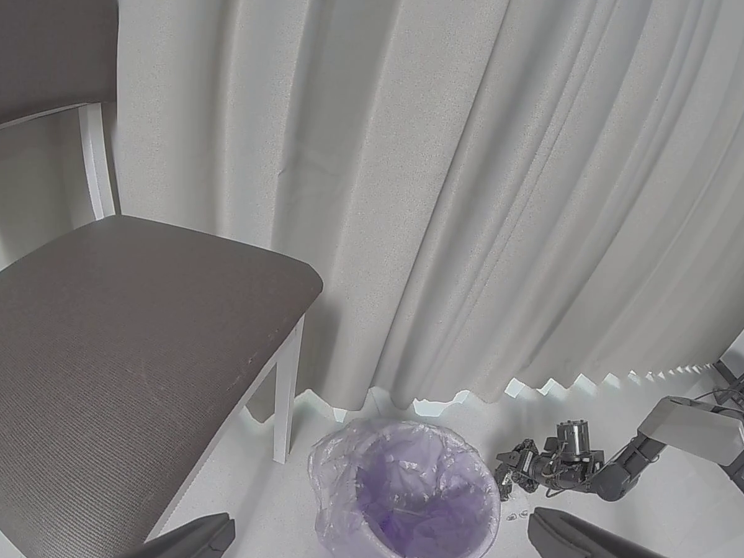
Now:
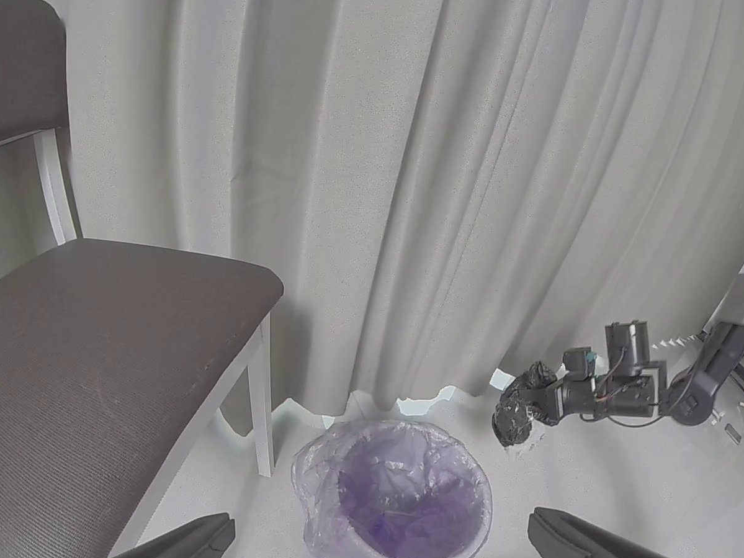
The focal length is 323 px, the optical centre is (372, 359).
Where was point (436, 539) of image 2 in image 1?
[443, 541]
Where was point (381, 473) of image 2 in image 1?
[394, 471]
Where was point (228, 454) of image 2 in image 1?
[244, 438]
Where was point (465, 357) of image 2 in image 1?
[484, 365]
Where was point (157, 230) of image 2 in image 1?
[197, 214]
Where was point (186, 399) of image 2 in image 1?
[230, 391]
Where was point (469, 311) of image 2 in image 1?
[494, 321]
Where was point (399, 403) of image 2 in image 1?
[416, 403]
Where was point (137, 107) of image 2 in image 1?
[188, 90]
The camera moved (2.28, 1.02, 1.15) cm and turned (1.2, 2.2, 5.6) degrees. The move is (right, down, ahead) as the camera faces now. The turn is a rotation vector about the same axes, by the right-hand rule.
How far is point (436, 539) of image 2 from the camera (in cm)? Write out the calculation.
In image 1: (443, 541)
Lens distortion: too large to triangulate
Estimated depth ~ 39.3 cm
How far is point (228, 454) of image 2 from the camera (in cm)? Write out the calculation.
In image 1: (244, 438)
Lens distortion: too large to triangulate
Estimated depth ~ 63.3 cm
